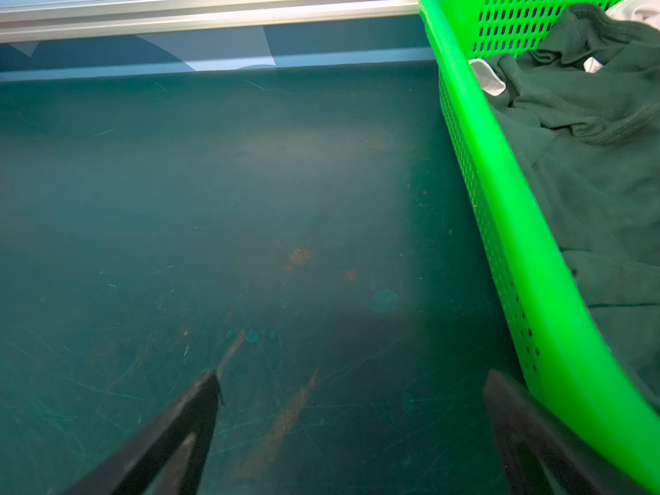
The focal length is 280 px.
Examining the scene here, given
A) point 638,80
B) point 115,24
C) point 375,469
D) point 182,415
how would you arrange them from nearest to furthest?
point 182,415
point 375,469
point 638,80
point 115,24

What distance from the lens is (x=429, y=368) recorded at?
0.158m

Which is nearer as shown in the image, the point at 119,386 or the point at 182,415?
the point at 182,415

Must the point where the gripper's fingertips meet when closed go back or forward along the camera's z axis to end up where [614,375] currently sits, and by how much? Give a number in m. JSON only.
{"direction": "back", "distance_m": 0.028}

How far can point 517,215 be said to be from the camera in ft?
0.322

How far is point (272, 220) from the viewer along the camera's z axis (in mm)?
231

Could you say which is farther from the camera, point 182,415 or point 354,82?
point 354,82

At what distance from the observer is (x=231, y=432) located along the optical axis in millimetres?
155

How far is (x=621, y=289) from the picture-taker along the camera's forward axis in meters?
0.127

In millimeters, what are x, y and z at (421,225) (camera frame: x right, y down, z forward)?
(72, -17, 210)

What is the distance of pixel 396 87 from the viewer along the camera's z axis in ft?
1.048

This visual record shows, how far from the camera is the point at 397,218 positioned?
216mm

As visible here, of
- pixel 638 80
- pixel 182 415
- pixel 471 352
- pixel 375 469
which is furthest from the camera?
pixel 638 80

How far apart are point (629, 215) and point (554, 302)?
0.132 meters

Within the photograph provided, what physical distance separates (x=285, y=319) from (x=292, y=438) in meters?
0.060

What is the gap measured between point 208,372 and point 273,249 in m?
0.084

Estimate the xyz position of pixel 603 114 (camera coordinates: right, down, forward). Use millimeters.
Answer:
(211, -96, 195)

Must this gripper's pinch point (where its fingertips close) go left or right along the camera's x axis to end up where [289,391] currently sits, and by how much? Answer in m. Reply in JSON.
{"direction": "left", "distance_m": 0.027}

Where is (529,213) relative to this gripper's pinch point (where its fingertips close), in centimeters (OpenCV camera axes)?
(6.8, -5.7, 0.0)

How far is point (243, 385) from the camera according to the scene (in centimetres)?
16.6

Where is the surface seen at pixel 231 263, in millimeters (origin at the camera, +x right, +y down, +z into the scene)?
(-72, 10, 213)

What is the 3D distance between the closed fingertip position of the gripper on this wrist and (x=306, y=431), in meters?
0.071

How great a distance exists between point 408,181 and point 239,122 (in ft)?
0.664

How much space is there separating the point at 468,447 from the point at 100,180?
36.0cm

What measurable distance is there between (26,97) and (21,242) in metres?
0.293

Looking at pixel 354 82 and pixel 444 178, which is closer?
pixel 444 178

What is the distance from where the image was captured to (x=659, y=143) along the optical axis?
169mm
